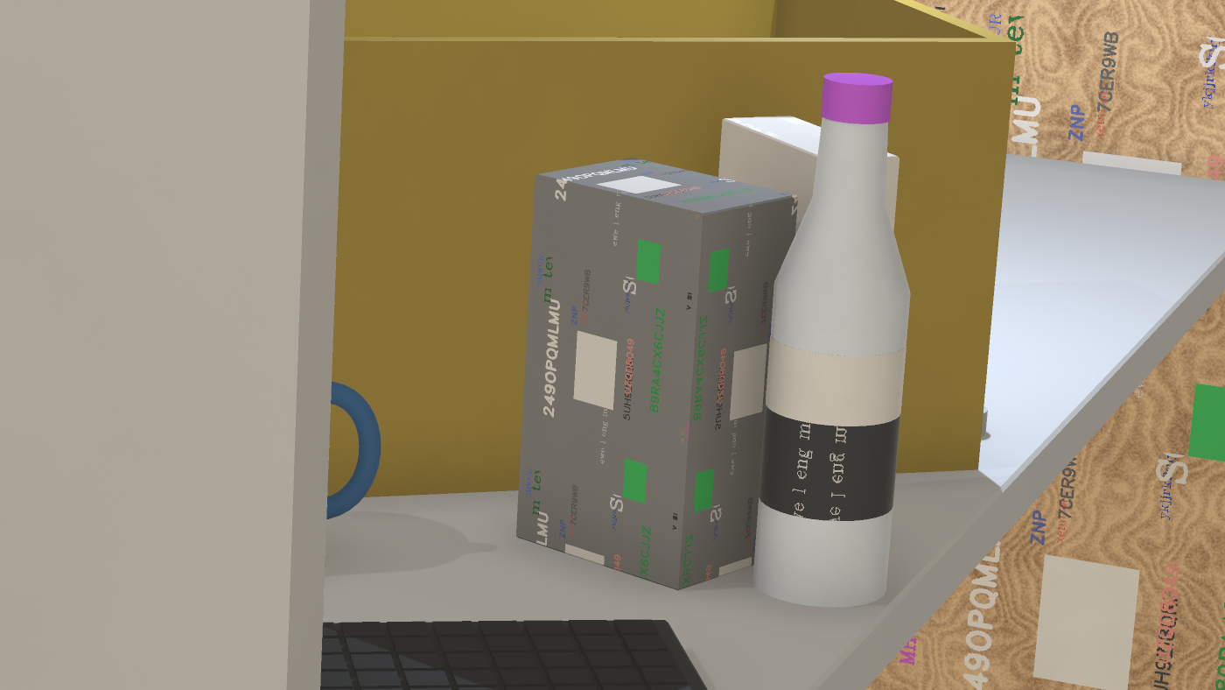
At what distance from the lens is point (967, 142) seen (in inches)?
63.40

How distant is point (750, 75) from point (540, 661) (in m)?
0.373

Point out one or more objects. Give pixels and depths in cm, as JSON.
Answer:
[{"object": "bottle", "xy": [836, 369], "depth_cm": 141.3}]

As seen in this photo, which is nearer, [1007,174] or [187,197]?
[187,197]

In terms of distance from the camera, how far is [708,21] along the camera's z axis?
1.862 m

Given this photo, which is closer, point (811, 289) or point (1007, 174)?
point (811, 289)

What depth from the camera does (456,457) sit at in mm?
1567

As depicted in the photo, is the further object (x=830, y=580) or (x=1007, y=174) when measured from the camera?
(x=1007, y=174)

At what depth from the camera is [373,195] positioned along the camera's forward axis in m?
1.519

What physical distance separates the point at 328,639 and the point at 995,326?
73.8 centimetres

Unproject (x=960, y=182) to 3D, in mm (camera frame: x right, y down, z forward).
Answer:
(172, -80, 1615)

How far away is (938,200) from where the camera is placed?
1.614 m

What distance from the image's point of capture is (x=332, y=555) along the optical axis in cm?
147.0

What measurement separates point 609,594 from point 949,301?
28.7 cm

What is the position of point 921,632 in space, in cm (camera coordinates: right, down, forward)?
(24.6, 22.9, 259.4)

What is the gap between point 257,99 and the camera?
786mm

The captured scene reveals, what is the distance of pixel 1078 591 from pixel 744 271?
3.822ft

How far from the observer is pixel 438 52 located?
4.957 feet
